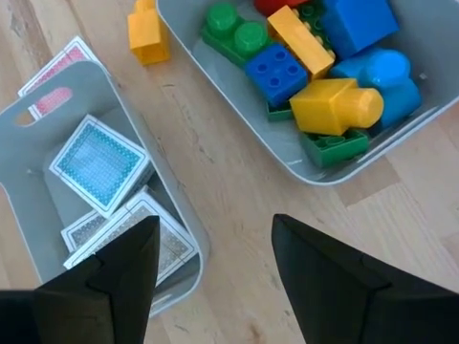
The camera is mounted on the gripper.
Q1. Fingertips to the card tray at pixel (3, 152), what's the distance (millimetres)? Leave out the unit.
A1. 245

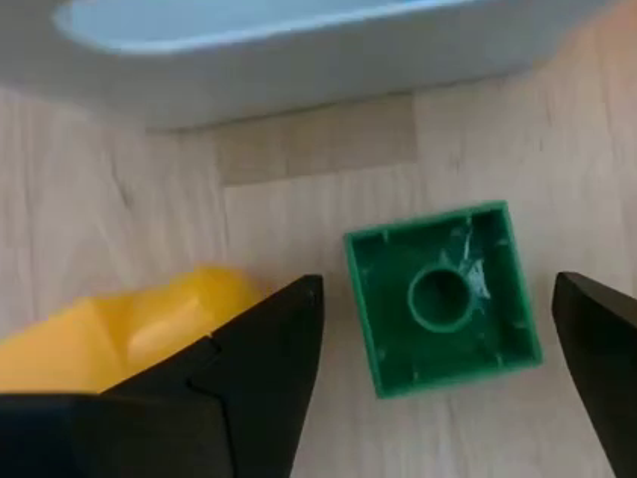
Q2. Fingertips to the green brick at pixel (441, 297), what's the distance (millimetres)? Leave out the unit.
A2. 9

